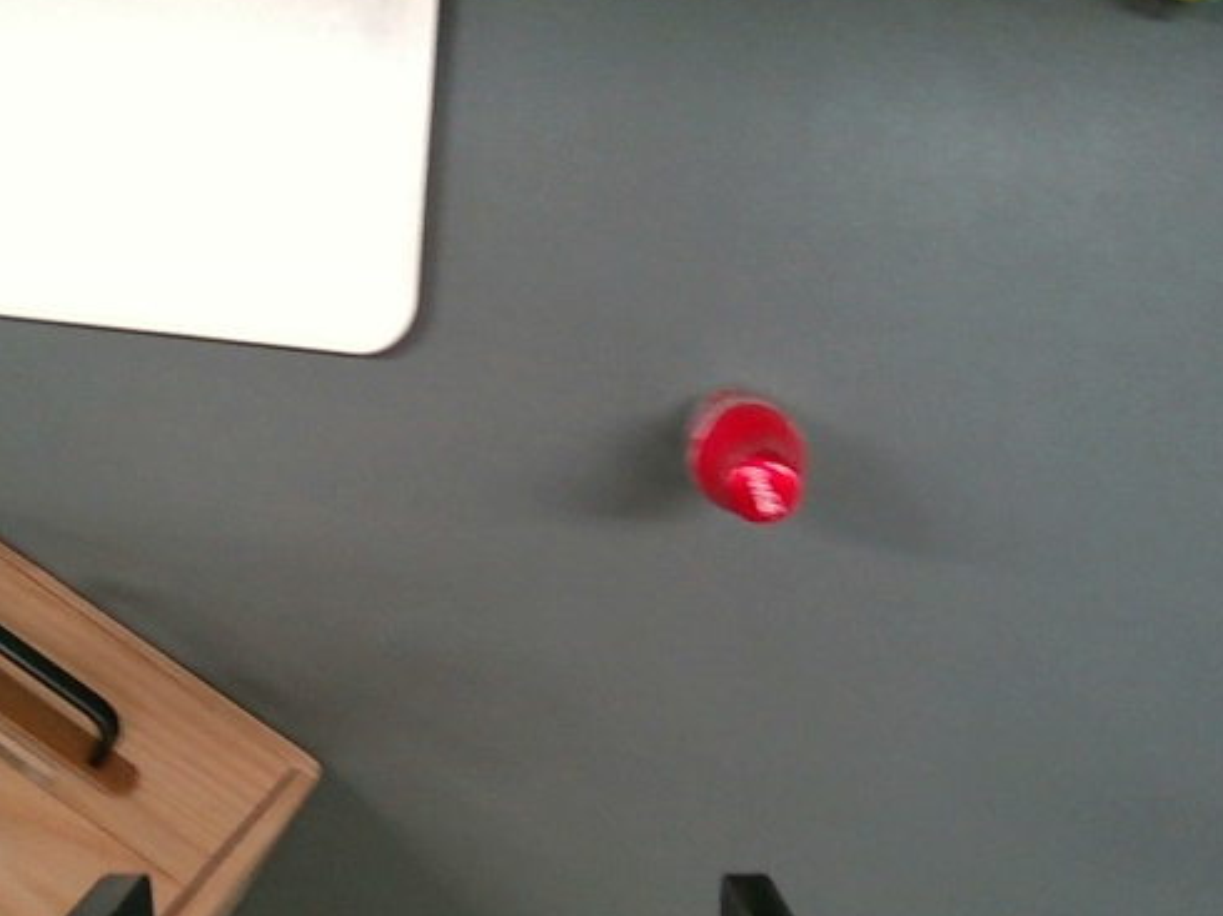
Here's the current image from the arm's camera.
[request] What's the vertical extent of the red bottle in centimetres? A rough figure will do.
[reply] 19 centimetres
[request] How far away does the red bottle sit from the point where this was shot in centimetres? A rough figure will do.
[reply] 39 centimetres
